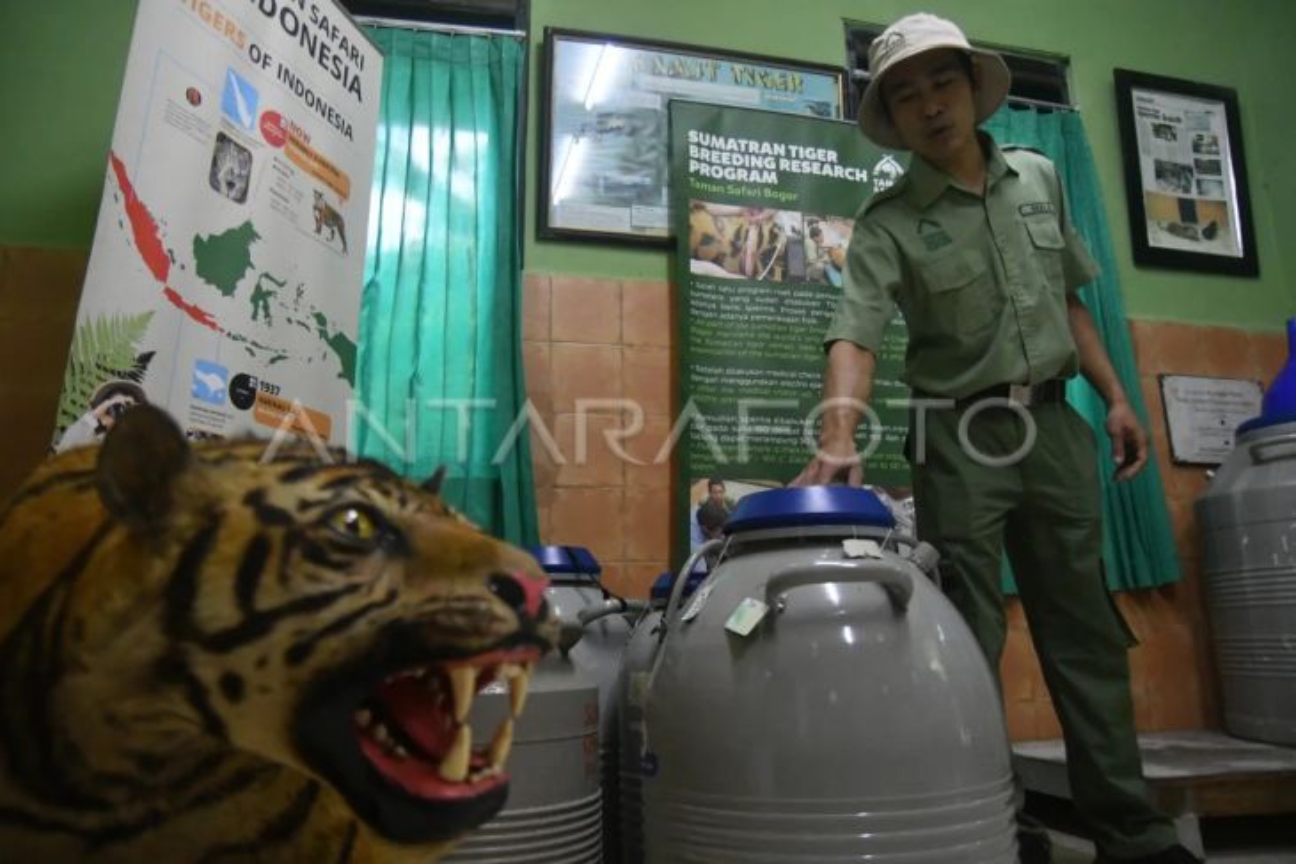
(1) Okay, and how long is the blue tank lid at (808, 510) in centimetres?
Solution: Around 26 cm long.
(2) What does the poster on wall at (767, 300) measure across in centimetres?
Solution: Maybe 66 cm.
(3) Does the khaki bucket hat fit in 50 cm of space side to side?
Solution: yes
